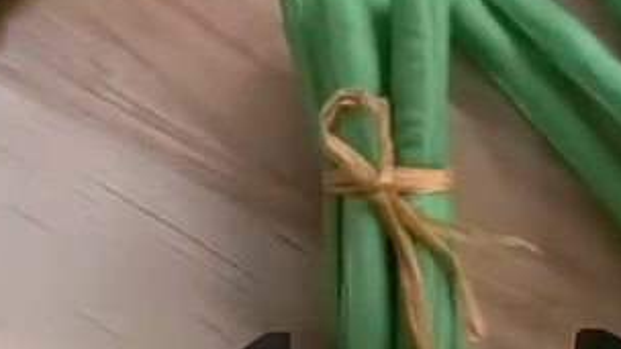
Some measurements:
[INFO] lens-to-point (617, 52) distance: 0.10 metres
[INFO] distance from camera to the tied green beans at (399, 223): 0.09 metres
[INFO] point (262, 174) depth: 0.11 metres
